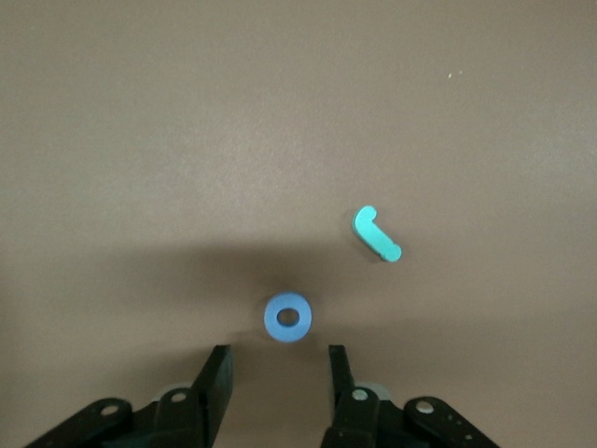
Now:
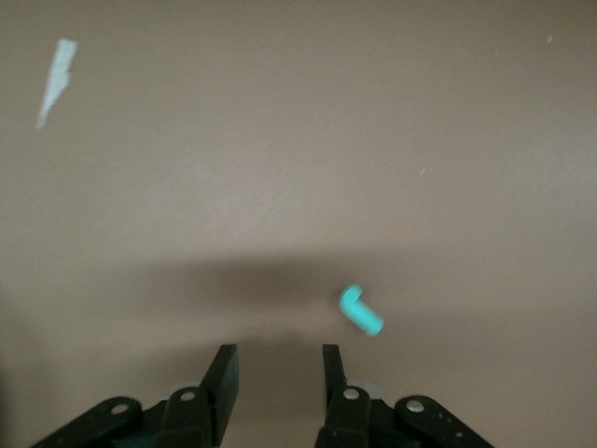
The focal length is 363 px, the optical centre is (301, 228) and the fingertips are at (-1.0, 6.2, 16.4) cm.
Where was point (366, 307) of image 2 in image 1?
[381, 231]
